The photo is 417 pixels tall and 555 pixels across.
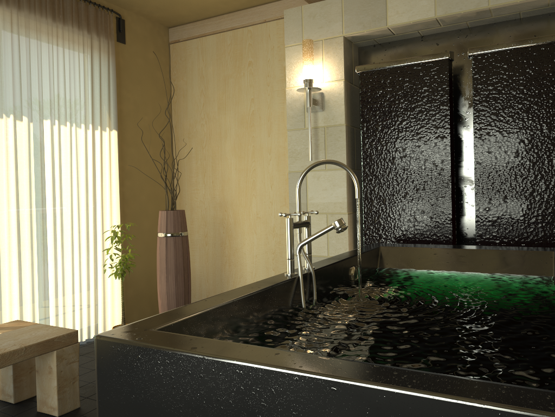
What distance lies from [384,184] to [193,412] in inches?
97.4

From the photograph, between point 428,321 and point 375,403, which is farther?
point 428,321

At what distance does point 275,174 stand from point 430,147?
1.36 meters

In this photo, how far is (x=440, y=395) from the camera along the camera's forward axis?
0.76m

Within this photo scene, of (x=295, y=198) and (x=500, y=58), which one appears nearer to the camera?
(x=500, y=58)

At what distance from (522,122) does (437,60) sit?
0.64m

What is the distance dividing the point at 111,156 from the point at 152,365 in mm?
3064

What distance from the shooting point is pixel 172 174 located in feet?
11.8

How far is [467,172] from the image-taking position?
3252 mm

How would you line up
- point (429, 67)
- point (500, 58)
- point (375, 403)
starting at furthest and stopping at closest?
point (429, 67) > point (500, 58) > point (375, 403)

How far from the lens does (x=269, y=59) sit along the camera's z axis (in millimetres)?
4002

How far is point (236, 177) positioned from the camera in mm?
4195

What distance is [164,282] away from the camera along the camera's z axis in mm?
3399

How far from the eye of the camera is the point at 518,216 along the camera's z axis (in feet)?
9.36

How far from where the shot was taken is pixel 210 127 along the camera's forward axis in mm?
4318

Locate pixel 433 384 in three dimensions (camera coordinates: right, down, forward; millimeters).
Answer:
(259, 304, 798)

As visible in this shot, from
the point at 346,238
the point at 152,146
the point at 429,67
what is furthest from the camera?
the point at 152,146

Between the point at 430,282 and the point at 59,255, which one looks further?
the point at 59,255

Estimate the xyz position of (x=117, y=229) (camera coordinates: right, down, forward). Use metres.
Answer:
(-1.30, 0.23, 3.89)

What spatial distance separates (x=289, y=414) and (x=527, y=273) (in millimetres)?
1932

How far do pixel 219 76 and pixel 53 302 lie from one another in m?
2.28

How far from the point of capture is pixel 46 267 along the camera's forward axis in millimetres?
3317

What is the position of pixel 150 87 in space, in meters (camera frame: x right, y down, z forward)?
(-1.14, -1.01, 4.29)
